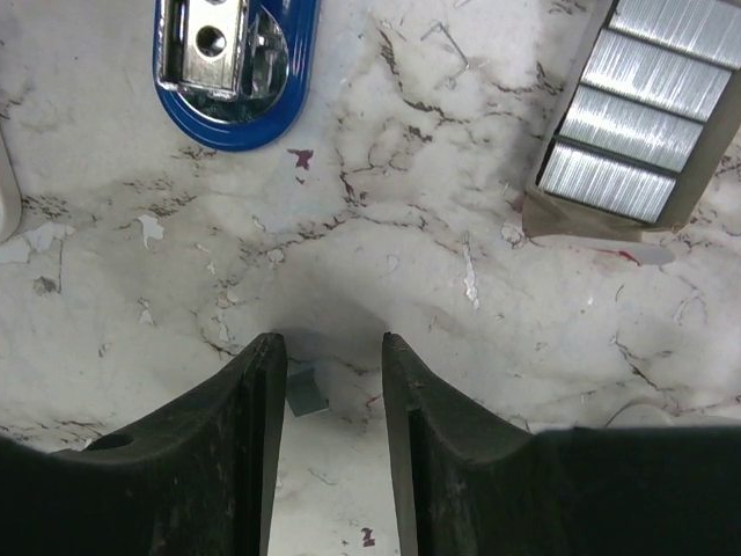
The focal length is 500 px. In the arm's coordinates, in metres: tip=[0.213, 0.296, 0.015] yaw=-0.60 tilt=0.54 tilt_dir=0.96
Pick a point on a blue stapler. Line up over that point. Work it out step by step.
Blue stapler: pixel (233, 45)
Spot straight below the gripper: (333, 339)
Error right in the picture ≈ -0.016 m
Error up in the picture ≈ 0.079 m
Picture right, in the arm's axes = (cos(yaw), sin(yaw)) = (cos(-0.60), sin(-0.60)) = (0.825, -0.565)
Picture up, in the arm's axes = (-sin(yaw), cos(yaw)) = (0.565, 0.825)
Move = error right × picture right + error up × picture up = -0.016 × (0.825, -0.565) + 0.079 × (0.565, 0.825) = (0.031, 0.074) m
New position = tip + move = (0.213, 0.296) + (0.031, 0.074) = (0.244, 0.370) m
Distance to move = √(0.031² + 0.074²) = 0.080 m
Lined up to begin with (within 0.02 m)? 0.080 ≥ 0.02, so no
